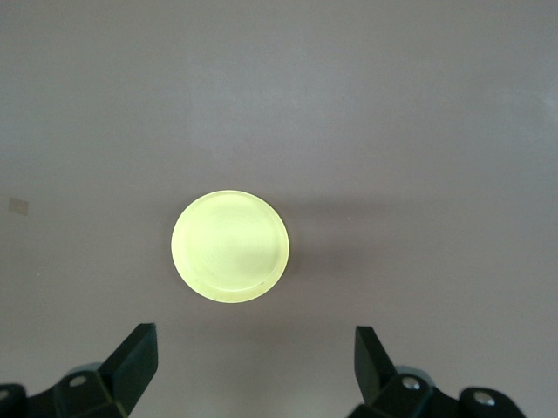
**Question:** please estimate depth for the yellow plate at 228,246
A. 55.0 centimeters B. 32.7 centimeters
**Answer:** A. 55.0 centimeters

**Question:** What's the depth to the spot at pixel 341,225?
A. 100.4 centimeters B. 337.1 centimeters C. 54.8 centimeters D. 183.9 centimeters
**Answer:** C. 54.8 centimeters

**Question:** ok so the spot at pixel 260,126 and the spot at pixel 491,366, which one is further away from the camera in this shot
A. the spot at pixel 260,126 B. the spot at pixel 491,366
**Answer:** B. the spot at pixel 491,366

**Question:** What's the distance to the spot at pixel 415,366 from the camera position?
A. 117.6 centimeters B. 59.5 centimeters C. 30.1 centimeters
**Answer:** B. 59.5 centimeters

**Question:** Distance between the spot at pixel 260,126 and the yellow plate at 228,246 please
A. 9.9 centimeters B. 19.8 centimeters C. 39.8 centimeters
**Answer:** B. 19.8 centimeters

**Question:** please estimate depth for the spot at pixel 363,390
A. 3.7 centimeters B. 25.1 centimeters C. 7.1 centimeters D. 13.3 centimeters
**Answer:** D. 13.3 centimeters

**Question:** Depth estimate for the spot at pixel 167,209, please.
A. 31.1 centimeters B. 53.9 centimeters
**Answer:** B. 53.9 centimeters

**Question:** The spot at pixel 363,390 and the spot at pixel 341,225: distance?
A. 20.7 centimeters B. 86.2 centimeters C. 42.2 centimeters D. 175.8 centimeters
**Answer:** C. 42.2 centimeters

